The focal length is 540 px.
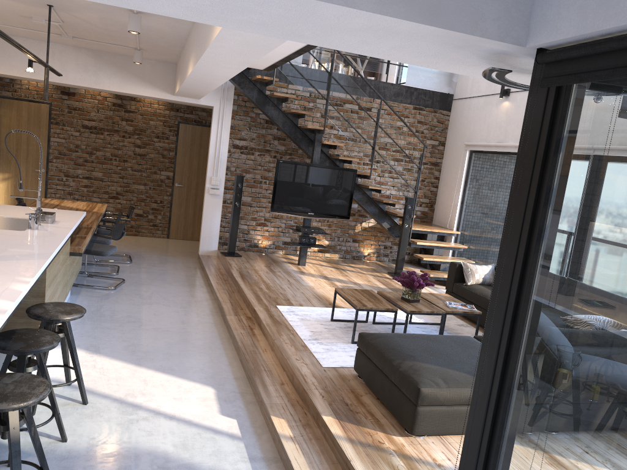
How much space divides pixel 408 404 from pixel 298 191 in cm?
476

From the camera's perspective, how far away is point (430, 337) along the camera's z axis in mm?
4138

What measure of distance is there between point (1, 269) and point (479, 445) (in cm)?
284

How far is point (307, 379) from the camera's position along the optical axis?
13.1ft

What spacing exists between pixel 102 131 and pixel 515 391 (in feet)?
29.2

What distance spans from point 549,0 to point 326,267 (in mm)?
6619

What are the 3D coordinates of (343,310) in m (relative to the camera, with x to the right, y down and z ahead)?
(0.32, 0.74, 5.94)

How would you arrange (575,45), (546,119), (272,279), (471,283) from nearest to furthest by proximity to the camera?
1. (575,45)
2. (546,119)
3. (471,283)
4. (272,279)

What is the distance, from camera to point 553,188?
6.06ft

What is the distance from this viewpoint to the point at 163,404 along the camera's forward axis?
3750mm

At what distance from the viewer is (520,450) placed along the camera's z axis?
1.90 metres

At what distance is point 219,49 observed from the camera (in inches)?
140

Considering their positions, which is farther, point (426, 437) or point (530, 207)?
point (426, 437)

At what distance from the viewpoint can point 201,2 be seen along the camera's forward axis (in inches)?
68.8

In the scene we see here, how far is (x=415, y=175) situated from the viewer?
321 inches

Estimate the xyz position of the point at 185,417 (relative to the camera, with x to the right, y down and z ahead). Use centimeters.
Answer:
(-85, 116, 362)

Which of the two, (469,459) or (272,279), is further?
(272,279)

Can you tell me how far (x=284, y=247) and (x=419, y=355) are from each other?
17.3 ft

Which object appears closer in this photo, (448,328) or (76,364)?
(76,364)

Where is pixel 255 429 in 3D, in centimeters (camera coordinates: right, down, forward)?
(-38, 123, 357)

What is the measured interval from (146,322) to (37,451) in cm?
282

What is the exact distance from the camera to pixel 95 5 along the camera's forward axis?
15.6 ft

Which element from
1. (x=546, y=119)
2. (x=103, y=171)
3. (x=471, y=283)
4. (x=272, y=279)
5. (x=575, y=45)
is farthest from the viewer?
(x=103, y=171)
